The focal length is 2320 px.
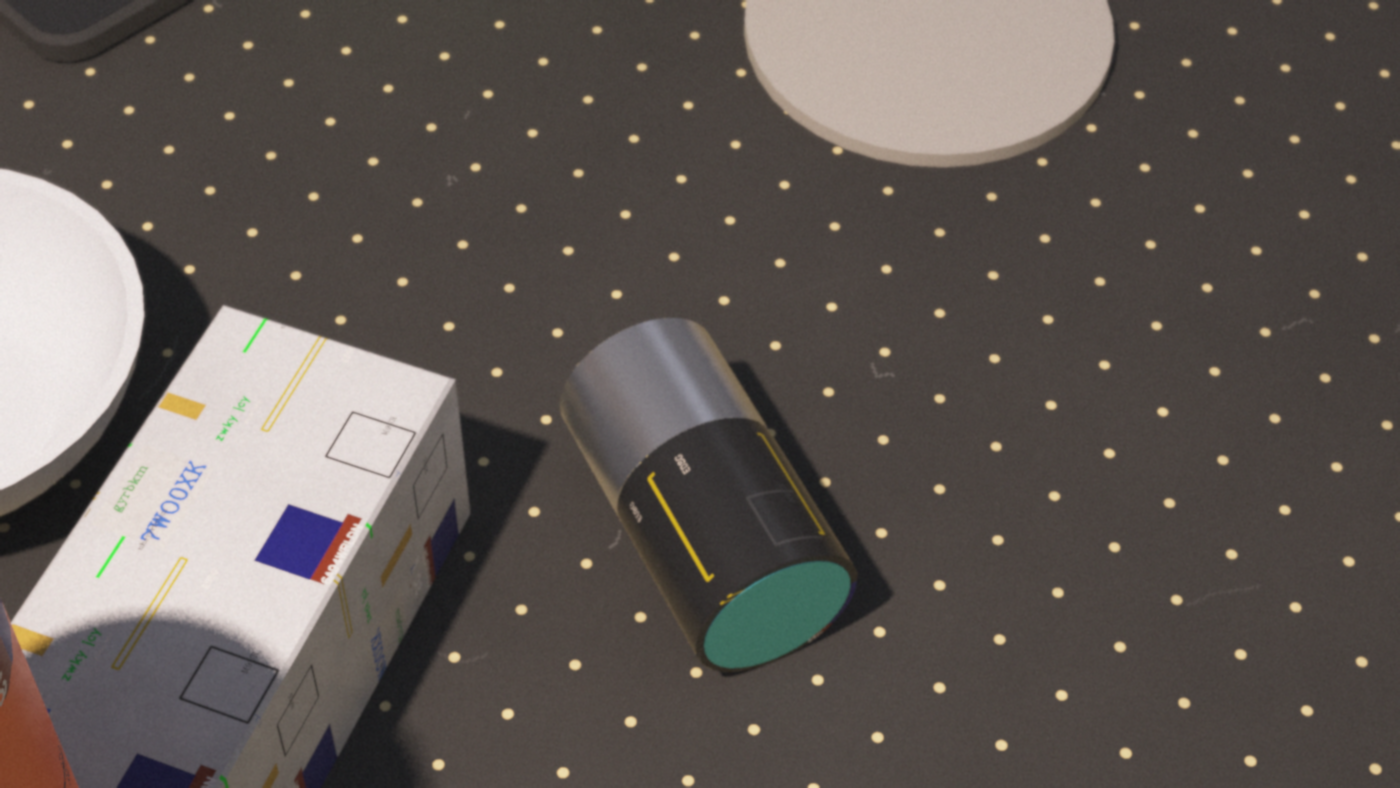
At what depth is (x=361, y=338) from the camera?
1.579 ft

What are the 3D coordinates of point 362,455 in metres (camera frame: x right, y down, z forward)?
(-0.059, 0.011, 0.409)

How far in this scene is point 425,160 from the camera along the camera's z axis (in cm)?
51.2

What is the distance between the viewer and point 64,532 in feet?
1.479

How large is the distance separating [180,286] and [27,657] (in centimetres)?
12.5

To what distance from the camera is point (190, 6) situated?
54.1cm

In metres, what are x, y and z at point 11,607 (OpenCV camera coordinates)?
(-0.130, 0.040, 0.440)

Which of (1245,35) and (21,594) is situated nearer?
(21,594)

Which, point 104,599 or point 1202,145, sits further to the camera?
point 1202,145

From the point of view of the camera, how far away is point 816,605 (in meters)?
0.426

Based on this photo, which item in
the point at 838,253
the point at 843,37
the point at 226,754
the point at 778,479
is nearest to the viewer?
the point at 226,754

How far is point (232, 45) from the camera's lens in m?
0.534

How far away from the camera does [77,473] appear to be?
459 millimetres

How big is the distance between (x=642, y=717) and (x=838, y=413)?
0.081m

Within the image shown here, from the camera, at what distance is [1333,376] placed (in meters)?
0.479

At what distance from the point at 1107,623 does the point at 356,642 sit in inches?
5.57

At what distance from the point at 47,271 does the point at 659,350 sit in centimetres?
13.0
